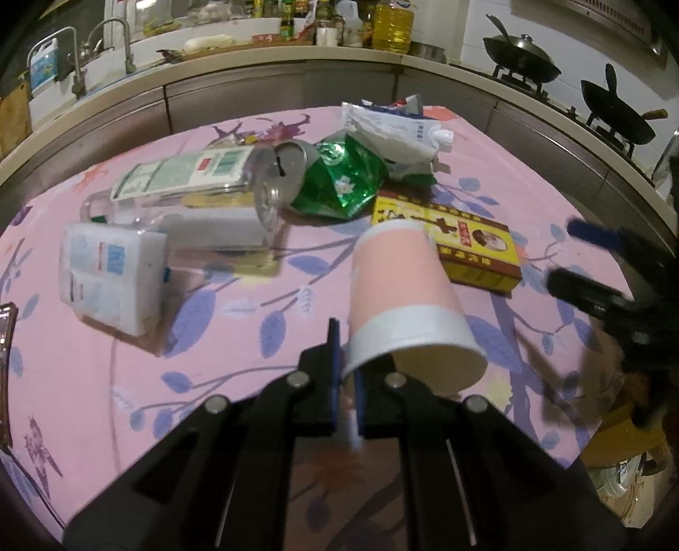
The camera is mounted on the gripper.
range delta the spot at pixel (475, 242) minus the spot at pixel (201, 360) (cm): 4.9
range delta the spot at pixel (420, 172) minus the spot at pixel (391, 406) (cm): 14.4
range delta the spot at pixel (263, 217) minus the spot at pixel (215, 380) (cm): 2.9
depth reading for the spot at pixel (503, 361) (cm): 14.5
the spot at pixel (201, 360) to the spot at pixel (215, 380) dist (cm): 1.5
the spot at pixel (475, 242) / the spot at pixel (420, 172) distance (cm): 8.0
